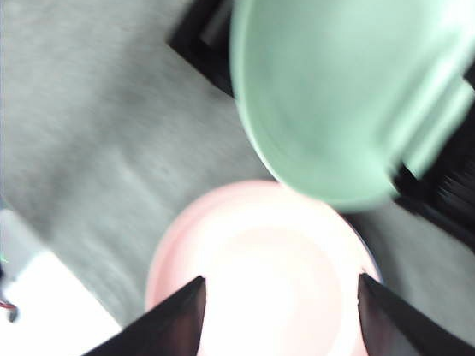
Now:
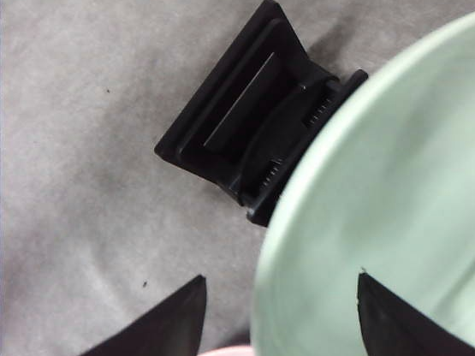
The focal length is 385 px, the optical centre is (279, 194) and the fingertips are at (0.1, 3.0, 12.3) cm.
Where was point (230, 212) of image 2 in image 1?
[226, 106]
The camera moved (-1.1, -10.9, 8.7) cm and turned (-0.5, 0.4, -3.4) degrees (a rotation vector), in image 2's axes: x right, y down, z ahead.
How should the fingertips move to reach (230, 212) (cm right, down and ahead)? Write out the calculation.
Same point in image 1: (226, 106)
Lens distortion: small
Without the rotation = (226, 106) rotated by (0.5, -0.4, 3.4) degrees = (229, 99)
Disparity in y = 99 - 212 = -113 px
Pixels from centre = 99 - 194 = -95 px
Depth = (focal length * move down - pixels from centre * move ahead) / disparity = (385 * (-10.9) - (-95) * 8.7) / (-113) = (-4196.5 - (-826.5)) / (-113) = -3370 / (-113) = 29.8 cm
Right of the camera = (x - centre x) * depth / focal length = (230 - 279) * 29.8 / 385 = -3.8 cm
Down from the camera = (y - centre y) * depth / focal length = (212 - 194) * 29.8 / 385 = 1.4 cm
Offset = (right, down, depth) - fingertips = (-3.8, 1.4, 29.8) - (0.1, 3.0, 12.3) = (-3.9, -1.6, 17.5) cm
Between the fingers? no
